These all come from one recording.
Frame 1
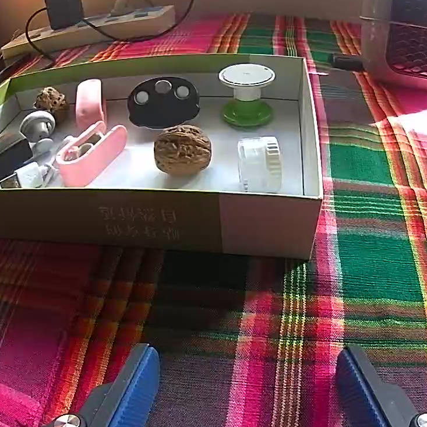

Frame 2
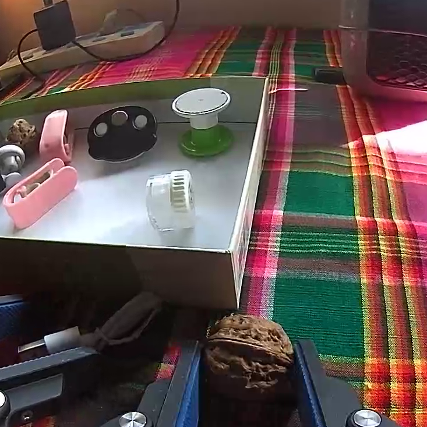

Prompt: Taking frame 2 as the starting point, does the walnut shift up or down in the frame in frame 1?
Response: up

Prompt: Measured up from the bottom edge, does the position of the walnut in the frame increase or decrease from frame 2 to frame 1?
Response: increase

